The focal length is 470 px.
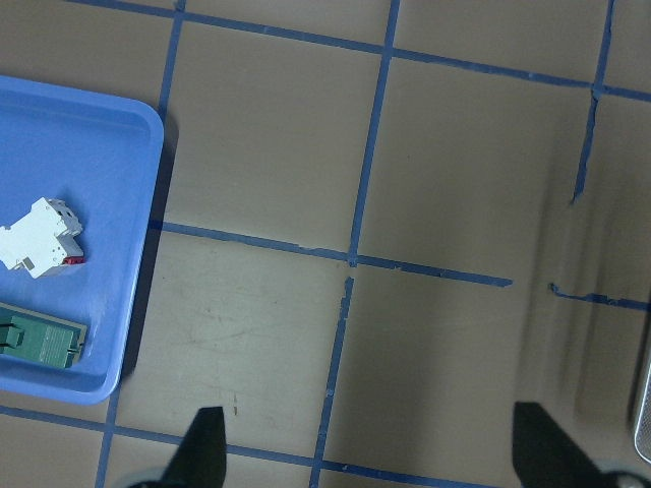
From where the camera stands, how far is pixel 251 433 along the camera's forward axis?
0.540 m

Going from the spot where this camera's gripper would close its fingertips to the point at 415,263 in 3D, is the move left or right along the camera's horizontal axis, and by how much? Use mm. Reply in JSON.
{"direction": "right", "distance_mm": 87}

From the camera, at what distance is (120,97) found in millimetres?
535

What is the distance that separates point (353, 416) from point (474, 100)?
1.270ft

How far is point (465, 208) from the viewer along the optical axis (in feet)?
1.768

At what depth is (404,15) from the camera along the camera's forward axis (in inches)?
21.13

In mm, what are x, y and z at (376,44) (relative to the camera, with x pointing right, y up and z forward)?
(55, 230, 537)

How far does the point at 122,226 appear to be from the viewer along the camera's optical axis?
53.4 centimetres

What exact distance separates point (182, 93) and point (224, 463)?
476 millimetres

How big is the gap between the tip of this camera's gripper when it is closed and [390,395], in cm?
40.1

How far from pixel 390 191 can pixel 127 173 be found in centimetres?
29.8

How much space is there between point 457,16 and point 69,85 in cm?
44.8

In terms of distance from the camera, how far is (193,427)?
0.430 feet

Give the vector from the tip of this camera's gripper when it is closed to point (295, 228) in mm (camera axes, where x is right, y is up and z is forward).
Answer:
(-50, 78, 378)

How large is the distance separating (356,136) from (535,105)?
0.208 meters

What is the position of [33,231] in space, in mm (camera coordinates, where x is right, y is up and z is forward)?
(-312, 16, 498)

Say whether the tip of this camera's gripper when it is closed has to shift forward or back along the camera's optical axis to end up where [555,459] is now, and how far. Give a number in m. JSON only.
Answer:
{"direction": "back", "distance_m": 0.044}

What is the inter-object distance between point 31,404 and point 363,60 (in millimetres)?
546

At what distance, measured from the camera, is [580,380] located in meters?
0.542

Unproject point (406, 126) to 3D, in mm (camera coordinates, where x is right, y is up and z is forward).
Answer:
(89, 136, 538)

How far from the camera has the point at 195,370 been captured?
21.20 inches

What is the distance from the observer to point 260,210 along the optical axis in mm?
537
